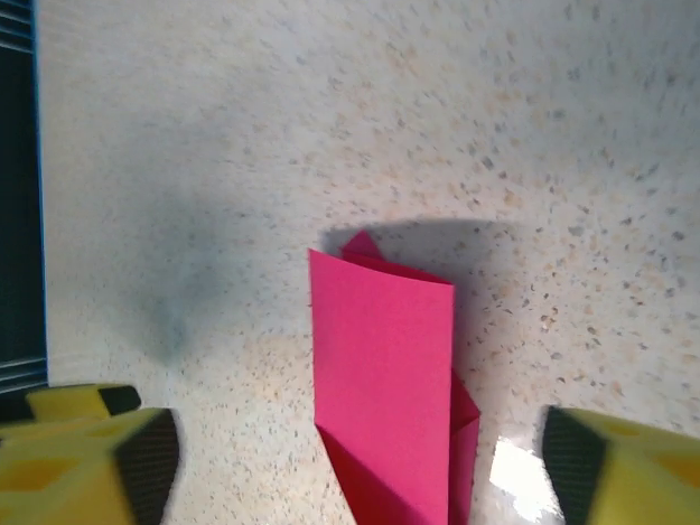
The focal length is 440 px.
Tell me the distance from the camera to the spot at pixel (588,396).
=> Approx. 14.3 centimeters.
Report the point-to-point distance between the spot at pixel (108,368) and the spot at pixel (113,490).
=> Approx. 43.4 centimeters.
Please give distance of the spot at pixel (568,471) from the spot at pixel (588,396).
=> Approx. 7.1 centimeters.
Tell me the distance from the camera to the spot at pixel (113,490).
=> Approx. 7.1 centimeters.
